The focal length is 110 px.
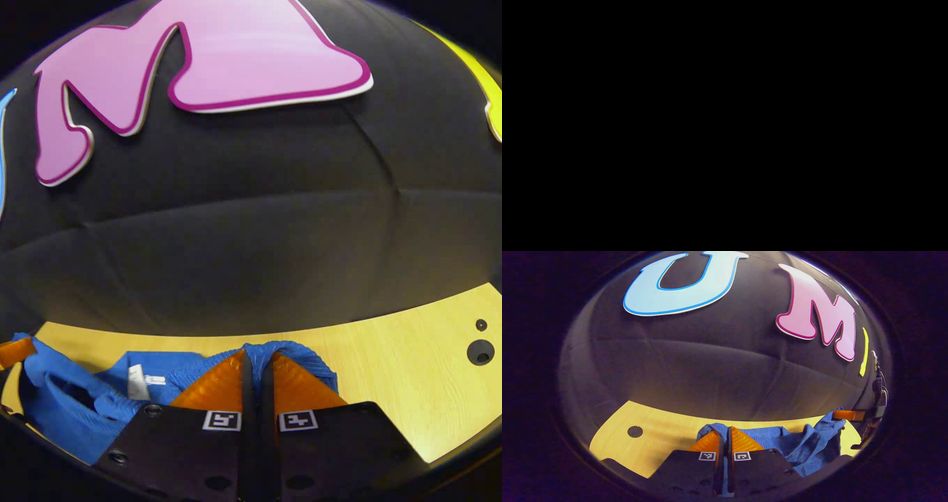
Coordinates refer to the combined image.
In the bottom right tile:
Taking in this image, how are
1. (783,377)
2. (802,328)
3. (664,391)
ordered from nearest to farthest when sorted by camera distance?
(802,328) < (783,377) < (664,391)

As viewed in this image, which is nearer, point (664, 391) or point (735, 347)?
point (735, 347)

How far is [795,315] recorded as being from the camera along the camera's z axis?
0.543 ft

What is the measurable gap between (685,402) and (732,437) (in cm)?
23.3

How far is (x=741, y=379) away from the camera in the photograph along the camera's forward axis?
0.255 metres

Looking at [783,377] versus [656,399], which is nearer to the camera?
[783,377]

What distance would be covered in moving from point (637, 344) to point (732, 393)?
296mm

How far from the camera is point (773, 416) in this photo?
318 mm

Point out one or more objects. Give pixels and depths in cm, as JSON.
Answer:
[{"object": "wooden counter", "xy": [658, 439], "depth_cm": 21.9}]

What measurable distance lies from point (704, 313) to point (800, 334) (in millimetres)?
212

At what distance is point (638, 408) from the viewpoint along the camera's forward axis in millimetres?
308

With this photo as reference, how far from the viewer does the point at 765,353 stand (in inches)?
8.66

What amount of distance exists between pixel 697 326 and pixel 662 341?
0.092 metres

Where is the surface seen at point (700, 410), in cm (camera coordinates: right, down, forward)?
(-7.3, 10.6, 31.6)

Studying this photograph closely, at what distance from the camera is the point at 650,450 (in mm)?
176

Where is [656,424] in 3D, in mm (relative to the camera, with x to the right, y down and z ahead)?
(-205, 155, 267)

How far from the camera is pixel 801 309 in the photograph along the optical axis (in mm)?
153

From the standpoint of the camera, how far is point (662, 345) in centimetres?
22.1
